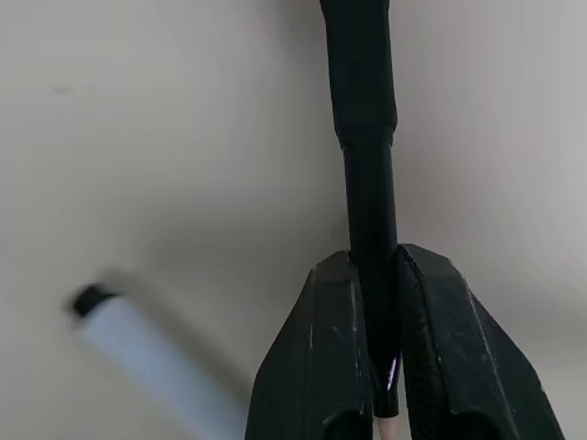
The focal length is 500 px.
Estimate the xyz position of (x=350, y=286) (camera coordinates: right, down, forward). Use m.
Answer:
(0.009, 0.011, 0.077)

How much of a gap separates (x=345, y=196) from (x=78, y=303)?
0.057m

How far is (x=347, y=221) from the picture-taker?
0.331 ft

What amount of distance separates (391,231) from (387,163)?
13 millimetres

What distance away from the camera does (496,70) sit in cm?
10.7

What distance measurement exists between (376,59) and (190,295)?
2.29 inches

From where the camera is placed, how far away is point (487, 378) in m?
0.060

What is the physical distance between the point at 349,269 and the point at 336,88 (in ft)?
0.107

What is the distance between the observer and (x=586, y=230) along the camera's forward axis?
0.106 meters

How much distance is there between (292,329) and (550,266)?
0.065m

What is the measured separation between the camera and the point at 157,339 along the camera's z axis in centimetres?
9.9

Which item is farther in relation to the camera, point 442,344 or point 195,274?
point 195,274

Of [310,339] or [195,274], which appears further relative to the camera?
[195,274]

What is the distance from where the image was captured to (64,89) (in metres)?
0.107

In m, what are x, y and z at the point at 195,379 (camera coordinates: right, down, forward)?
(-0.019, 0.031, 0.097)

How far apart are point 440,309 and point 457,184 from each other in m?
0.042

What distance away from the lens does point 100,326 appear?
0.098 metres

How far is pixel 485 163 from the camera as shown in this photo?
0.105m

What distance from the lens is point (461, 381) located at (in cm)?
5.9

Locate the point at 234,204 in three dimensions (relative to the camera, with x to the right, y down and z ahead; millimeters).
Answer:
(-12, -3, 103)

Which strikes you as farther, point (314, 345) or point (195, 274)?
point (195, 274)
